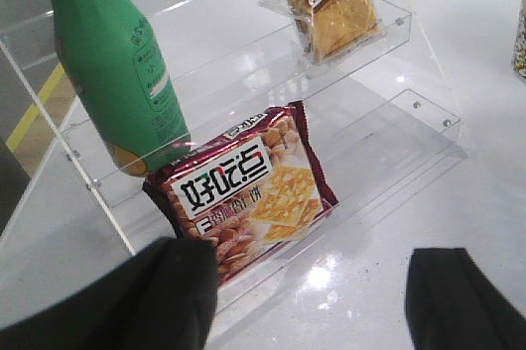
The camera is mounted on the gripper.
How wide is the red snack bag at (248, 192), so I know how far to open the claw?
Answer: 13.5 centimeters
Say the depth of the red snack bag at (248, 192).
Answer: 39.7 centimeters
